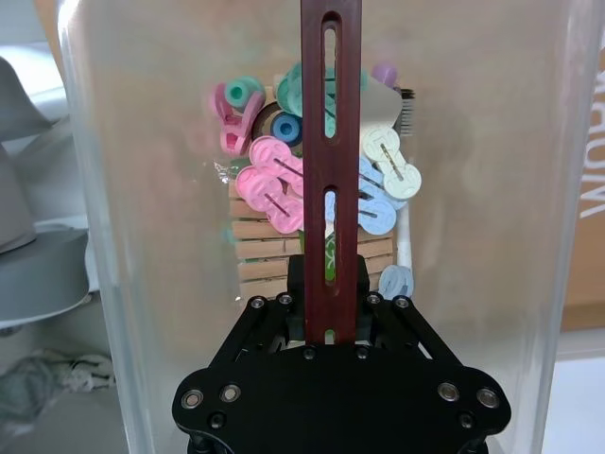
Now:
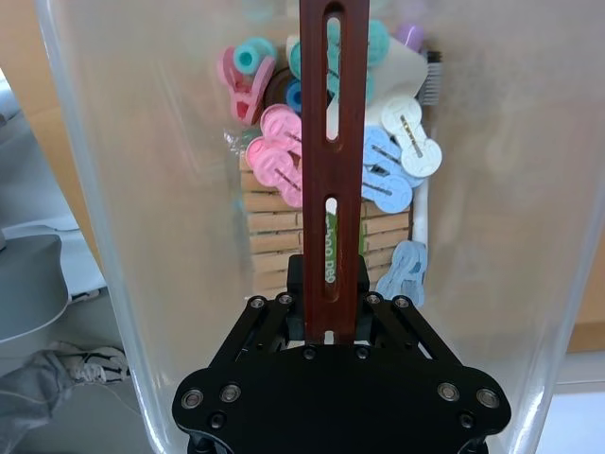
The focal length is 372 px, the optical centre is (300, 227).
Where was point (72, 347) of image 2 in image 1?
[57, 355]
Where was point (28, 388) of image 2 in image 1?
[16, 393]
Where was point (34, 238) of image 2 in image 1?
[63, 232]
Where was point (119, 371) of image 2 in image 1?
[107, 377]
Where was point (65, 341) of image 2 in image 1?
[51, 349]
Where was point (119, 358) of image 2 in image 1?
[107, 365]
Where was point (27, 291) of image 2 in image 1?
[60, 275]
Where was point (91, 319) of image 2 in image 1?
[81, 326]
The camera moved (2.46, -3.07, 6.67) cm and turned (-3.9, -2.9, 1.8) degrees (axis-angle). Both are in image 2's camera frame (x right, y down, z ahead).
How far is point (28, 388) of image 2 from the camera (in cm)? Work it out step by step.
In image 1: (16, 393)
Lens distortion: small
Corrected for the turn = (16, 393) rotated by (3.9, 2.9, -1.8) degrees = (56, 366)
Parallax in x = 56 - 28 = 28 px
Pixels from centre = 56 - 300 = -244 px
Depth = (focal length × move right - pixels from centre × move ahead) / parallax = (372 × 2.46 - (-244) × 6.67) / 28 = (915.12 - (-1627.48)) / 28 = 2542.6 / 28 = 90.8 cm
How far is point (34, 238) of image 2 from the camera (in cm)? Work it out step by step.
In image 1: (63, 232)
Lens distortion: small
Corrected for the turn = (63, 232) rotated by (3.9, 2.9, -1.8) degrees = (88, 214)
Parallax in x = 88 - 34 = 54 px
Pixels from centre = 88 - 300 = -212 px
Depth = (focal length × move right - pixels from centre × move ahead) / parallax = (372 × 2.46 - (-212) × 6.67) / 54 = (915.12 - (-1414.04)) / 54 = 2329.16 / 54 = 43.1 cm
